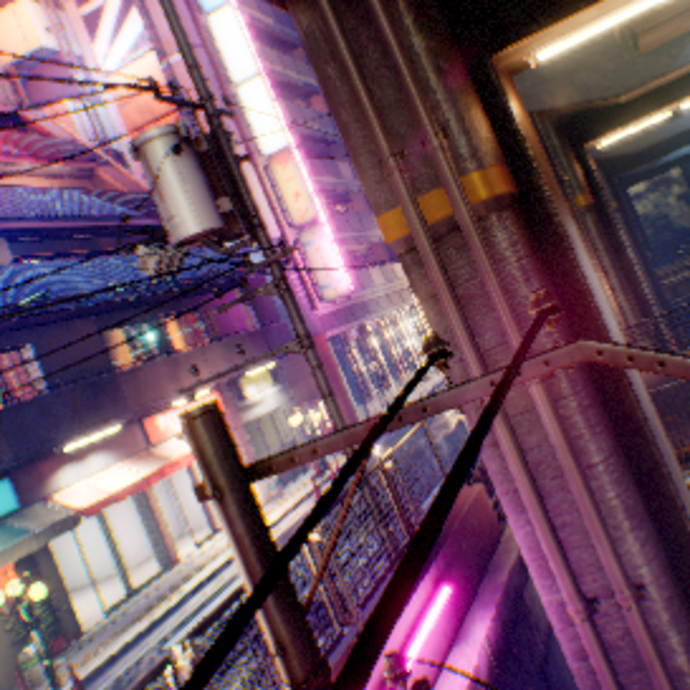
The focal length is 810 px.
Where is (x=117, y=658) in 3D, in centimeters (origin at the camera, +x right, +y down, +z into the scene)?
(-442, 611, 1717)

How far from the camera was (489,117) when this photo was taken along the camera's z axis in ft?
30.8

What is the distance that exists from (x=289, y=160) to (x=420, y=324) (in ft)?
53.6

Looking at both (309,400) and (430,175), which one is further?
(309,400)

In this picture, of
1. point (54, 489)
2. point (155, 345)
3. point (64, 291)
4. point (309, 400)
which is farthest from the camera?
point (309, 400)

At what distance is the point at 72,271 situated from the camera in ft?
73.3

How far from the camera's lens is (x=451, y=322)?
879 centimetres

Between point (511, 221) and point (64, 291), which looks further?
point (64, 291)

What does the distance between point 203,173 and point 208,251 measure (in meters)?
17.8

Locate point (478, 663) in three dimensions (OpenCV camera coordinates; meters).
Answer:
(1.48, 3.38, 8.99)

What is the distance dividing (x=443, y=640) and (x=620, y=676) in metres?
2.00

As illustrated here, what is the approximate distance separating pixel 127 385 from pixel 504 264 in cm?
1473

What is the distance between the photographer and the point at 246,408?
1094 inches

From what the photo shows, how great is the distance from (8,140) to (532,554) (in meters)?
25.0

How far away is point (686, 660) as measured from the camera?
8853 mm

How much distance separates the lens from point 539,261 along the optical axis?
9.18 meters

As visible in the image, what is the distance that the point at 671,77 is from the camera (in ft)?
66.5

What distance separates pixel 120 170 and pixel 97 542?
14039mm

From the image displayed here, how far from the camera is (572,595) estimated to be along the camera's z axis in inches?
346

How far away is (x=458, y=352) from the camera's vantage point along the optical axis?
9.18m

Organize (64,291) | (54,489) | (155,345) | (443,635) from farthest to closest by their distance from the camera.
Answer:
1. (155,345)
2. (64,291)
3. (54,489)
4. (443,635)

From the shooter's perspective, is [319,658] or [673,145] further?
[673,145]

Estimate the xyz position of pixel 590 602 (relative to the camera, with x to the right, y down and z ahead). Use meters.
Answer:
(2.71, 2.77, 8.94)
